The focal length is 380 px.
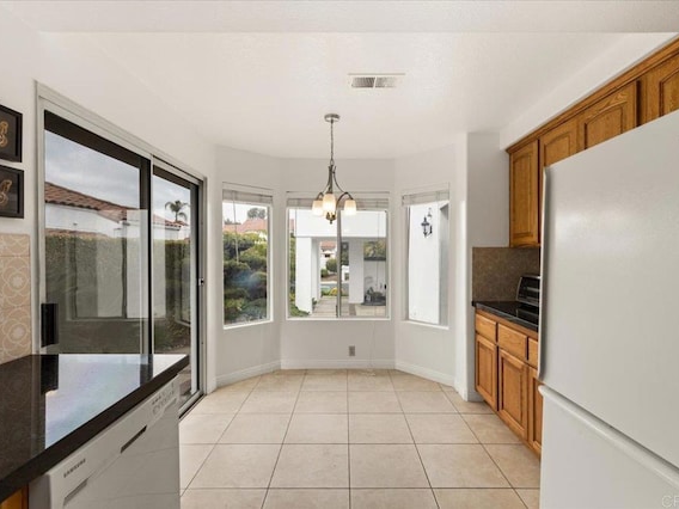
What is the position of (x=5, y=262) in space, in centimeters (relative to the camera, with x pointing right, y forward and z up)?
(-126, 144, -3)

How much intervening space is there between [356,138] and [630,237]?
285cm

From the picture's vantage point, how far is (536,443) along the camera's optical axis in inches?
93.8

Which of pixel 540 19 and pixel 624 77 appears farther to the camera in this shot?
pixel 624 77

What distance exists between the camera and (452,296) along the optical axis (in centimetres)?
389

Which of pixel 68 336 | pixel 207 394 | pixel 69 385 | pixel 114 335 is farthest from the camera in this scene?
pixel 207 394

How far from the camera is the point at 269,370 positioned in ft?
14.1

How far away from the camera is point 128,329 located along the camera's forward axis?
8.01 ft

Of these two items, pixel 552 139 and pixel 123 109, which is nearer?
pixel 123 109

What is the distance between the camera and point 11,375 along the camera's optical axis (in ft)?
4.21

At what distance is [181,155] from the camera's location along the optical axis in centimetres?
308

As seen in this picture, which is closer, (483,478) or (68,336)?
(68,336)

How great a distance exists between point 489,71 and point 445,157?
1646 mm

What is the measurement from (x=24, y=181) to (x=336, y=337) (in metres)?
3.42

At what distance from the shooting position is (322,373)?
430 centimetres

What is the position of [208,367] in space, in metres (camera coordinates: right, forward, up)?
(-1.26, 3.69, -1.09)

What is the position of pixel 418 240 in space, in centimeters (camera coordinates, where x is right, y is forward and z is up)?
(89, 429, 15)

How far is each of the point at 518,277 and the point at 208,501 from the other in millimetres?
3008

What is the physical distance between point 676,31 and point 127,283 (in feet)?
10.2

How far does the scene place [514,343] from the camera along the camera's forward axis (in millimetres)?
2684

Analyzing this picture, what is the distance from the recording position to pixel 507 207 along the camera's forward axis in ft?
11.6

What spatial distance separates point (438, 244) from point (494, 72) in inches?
80.7

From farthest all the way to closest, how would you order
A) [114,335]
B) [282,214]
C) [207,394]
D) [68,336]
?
1. [282,214]
2. [207,394]
3. [114,335]
4. [68,336]
